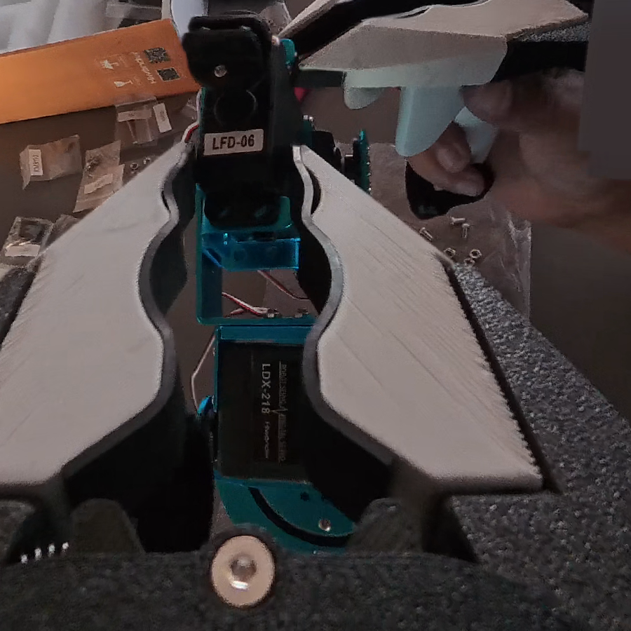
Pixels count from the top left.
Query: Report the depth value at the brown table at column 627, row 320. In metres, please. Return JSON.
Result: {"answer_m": 0.381}
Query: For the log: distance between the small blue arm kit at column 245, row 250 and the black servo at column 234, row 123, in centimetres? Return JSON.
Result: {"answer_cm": 3.7}
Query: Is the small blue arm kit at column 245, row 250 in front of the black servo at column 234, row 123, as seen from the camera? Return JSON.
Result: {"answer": false}
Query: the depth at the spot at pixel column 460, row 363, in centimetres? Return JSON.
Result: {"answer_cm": 8.2}
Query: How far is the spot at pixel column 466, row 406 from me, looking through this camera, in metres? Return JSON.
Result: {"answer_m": 0.078}
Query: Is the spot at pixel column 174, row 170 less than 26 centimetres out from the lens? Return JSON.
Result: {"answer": true}
